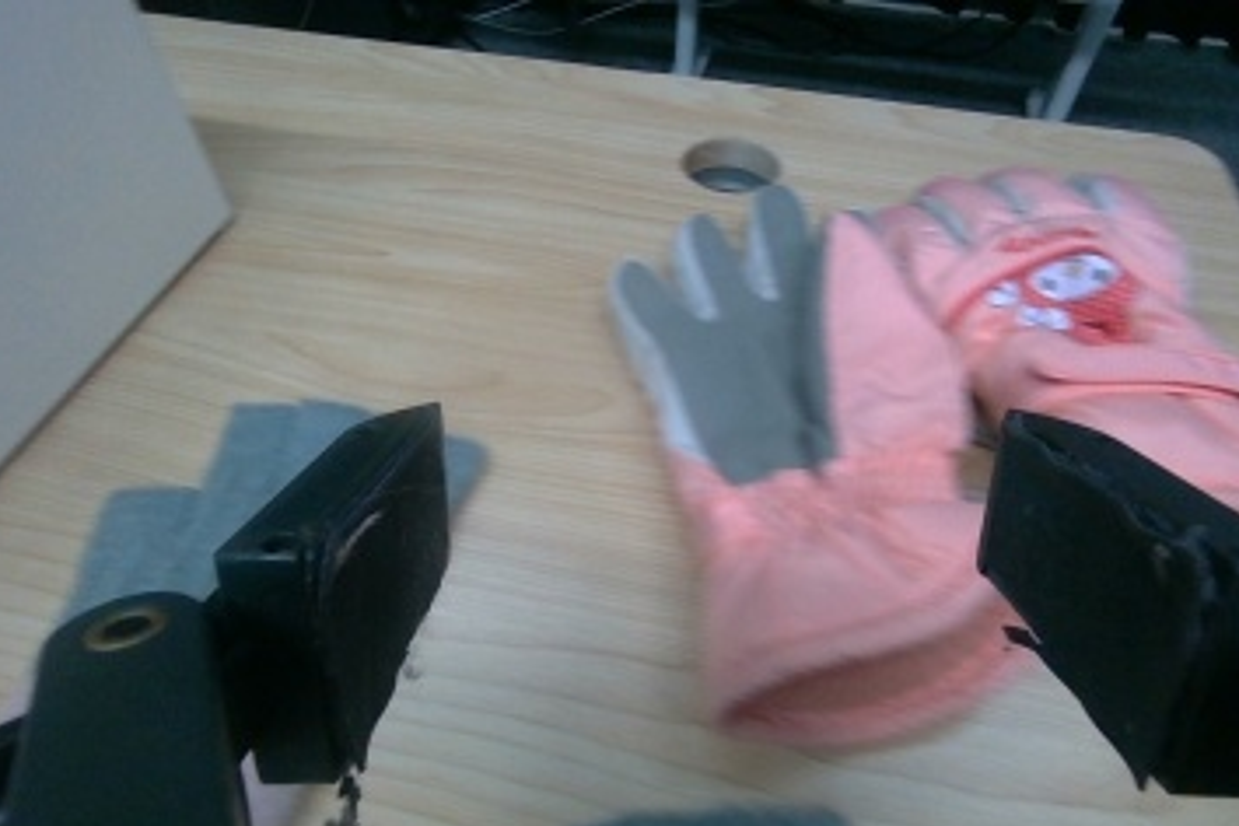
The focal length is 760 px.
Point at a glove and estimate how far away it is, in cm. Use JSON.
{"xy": [792, 365], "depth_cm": 24.9}
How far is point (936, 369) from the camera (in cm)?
23.4
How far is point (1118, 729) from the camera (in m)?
0.073
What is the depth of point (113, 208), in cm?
28.2
